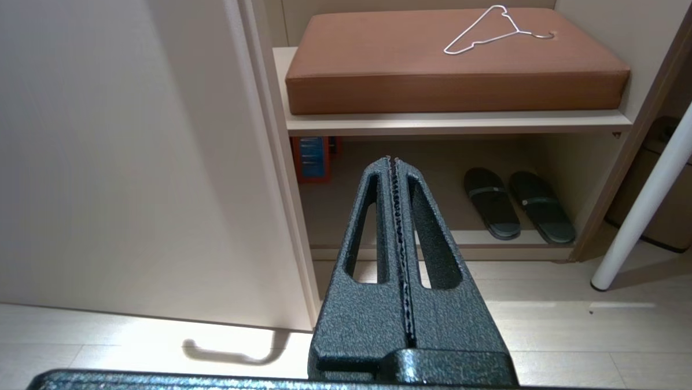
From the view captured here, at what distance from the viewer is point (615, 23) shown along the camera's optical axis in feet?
2.442

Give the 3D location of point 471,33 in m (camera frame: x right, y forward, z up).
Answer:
(0.297, 0.866, 0.383)

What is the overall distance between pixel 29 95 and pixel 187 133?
0.774 ft

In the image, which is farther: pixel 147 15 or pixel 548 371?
pixel 548 371

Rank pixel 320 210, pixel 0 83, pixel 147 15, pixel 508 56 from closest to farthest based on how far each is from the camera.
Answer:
pixel 147 15 < pixel 0 83 < pixel 508 56 < pixel 320 210

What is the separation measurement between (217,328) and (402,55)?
0.763 meters

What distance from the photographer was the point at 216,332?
893 mm

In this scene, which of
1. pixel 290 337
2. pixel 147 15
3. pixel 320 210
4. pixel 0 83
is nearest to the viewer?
pixel 147 15

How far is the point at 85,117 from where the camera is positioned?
1.831 feet

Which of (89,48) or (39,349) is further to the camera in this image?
(39,349)

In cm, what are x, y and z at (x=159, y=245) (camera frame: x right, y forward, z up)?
(-36.5, 73.3, -10.0)

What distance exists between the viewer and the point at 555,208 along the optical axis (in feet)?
3.217

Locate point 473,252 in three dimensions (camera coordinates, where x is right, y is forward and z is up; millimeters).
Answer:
(340, 985, -155)

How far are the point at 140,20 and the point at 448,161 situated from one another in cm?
96.4

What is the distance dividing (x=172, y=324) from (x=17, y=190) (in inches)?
17.03

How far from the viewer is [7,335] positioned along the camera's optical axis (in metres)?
0.921

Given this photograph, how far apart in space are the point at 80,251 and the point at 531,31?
1.116 m

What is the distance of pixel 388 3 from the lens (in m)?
1.074

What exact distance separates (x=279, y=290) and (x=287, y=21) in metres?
0.818

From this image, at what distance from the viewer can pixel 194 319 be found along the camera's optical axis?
2.965 feet

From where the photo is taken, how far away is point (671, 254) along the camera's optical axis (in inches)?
38.37

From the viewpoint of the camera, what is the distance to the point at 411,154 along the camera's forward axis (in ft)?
4.088

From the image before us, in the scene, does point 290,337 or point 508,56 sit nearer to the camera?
point 508,56
